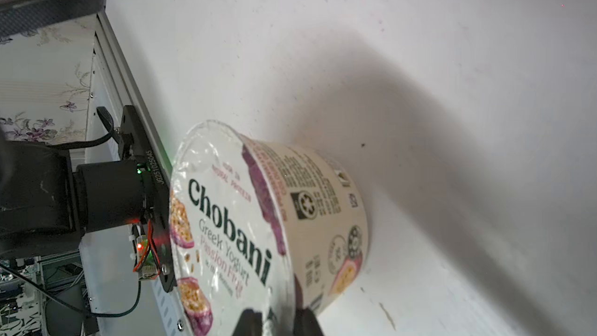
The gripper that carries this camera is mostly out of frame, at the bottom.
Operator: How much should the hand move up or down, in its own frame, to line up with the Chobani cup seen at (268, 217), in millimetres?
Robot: Up: 29 mm
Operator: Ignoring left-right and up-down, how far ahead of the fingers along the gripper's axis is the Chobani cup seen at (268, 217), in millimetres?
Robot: 12 mm
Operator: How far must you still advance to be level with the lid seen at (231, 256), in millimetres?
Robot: 20 mm
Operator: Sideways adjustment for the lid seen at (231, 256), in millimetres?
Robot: Left: 13 mm
